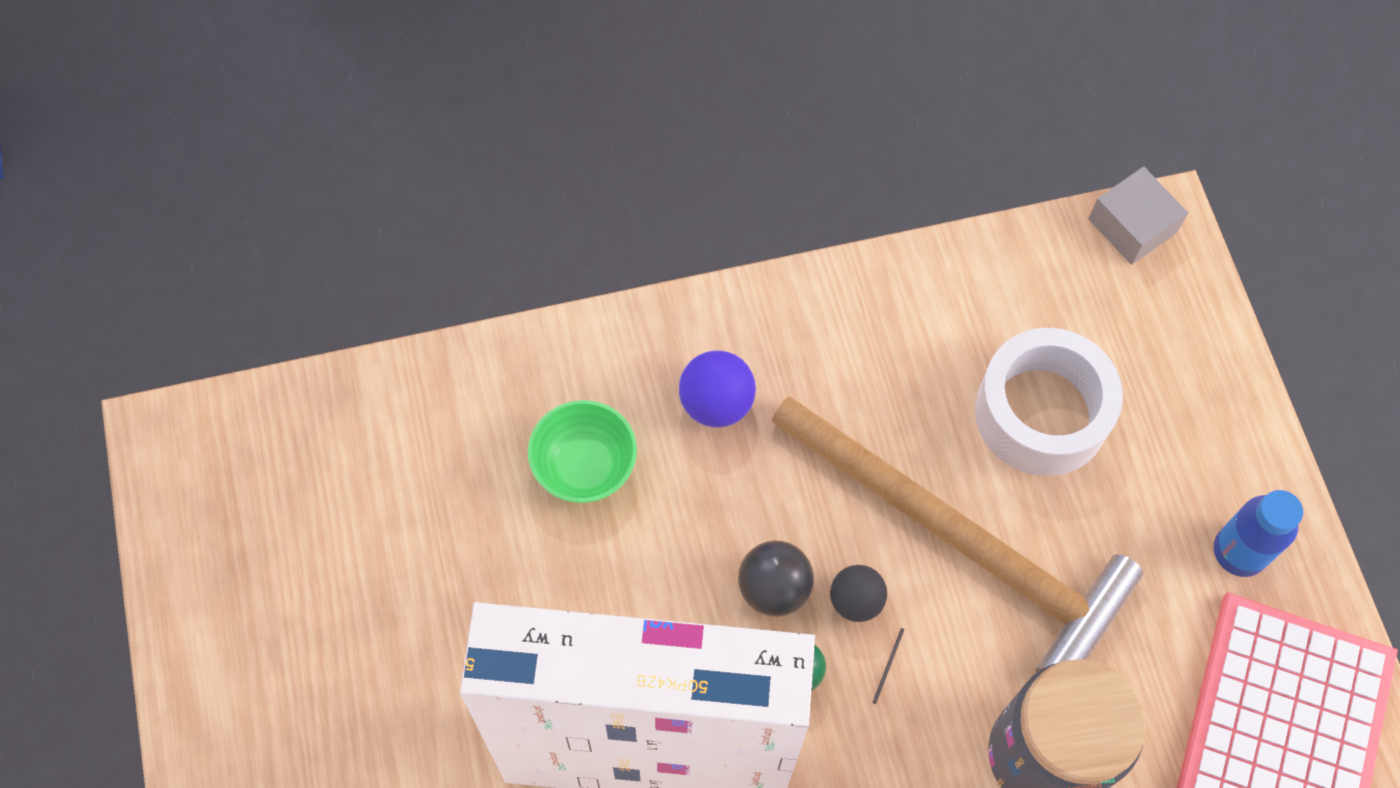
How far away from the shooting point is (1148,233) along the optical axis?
1366mm

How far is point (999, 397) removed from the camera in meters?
1.29

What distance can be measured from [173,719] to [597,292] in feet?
3.96

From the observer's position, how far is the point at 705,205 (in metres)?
2.41

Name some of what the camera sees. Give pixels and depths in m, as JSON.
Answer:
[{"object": "jar", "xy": [1068, 729], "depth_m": 1.115}]

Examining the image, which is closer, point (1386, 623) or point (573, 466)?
point (573, 466)

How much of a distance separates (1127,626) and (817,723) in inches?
9.77

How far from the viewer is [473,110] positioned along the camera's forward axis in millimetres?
2467

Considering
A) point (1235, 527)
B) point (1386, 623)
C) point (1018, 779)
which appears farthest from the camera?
point (1386, 623)

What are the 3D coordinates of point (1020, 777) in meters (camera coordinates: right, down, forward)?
(0.221, 0.265, 1.160)

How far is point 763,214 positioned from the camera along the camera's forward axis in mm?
2406

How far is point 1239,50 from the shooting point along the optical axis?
252.8 centimetres

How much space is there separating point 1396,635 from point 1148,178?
1.07m

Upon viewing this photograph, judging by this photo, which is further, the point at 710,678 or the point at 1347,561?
the point at 1347,561

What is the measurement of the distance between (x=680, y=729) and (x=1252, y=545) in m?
0.49

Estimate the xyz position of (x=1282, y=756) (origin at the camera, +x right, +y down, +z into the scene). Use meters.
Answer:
(0.423, 0.263, 1.221)

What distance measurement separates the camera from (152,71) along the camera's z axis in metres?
2.48

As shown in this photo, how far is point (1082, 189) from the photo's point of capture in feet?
7.97
